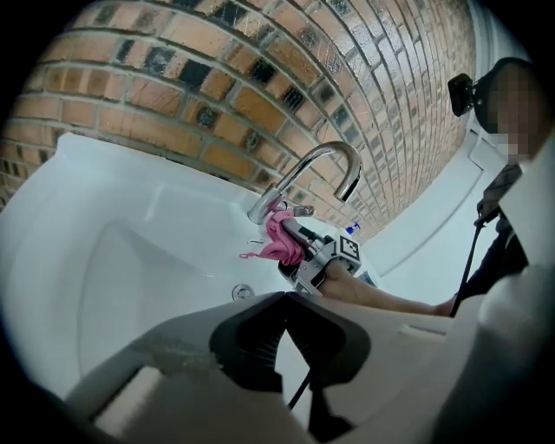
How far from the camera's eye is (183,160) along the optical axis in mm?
225

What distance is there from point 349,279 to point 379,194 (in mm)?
571

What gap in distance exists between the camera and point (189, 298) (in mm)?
183

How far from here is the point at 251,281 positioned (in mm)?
271

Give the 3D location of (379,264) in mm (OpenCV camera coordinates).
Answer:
(827, 339, 916)

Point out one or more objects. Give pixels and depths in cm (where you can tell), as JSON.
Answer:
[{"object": "drain", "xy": [241, 294]}, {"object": "cloth", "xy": [282, 244], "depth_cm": 26.3}, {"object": "faucet", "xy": [353, 164], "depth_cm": 15.9}]

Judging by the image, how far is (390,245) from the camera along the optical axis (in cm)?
89.1

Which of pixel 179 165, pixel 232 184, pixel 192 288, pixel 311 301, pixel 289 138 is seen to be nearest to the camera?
pixel 311 301

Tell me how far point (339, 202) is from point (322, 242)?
322 mm

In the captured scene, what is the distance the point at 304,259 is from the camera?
0.26m

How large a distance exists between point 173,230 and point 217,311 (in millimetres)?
214

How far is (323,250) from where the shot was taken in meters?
0.23

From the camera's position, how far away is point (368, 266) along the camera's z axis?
0.90 metres

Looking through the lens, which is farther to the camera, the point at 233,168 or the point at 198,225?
the point at 233,168

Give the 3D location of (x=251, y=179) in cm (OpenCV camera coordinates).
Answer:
(-7.3, -11.7, 32.2)

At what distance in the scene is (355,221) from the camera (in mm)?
686

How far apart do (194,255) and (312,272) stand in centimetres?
21.8

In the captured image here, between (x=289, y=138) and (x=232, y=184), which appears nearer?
(x=289, y=138)
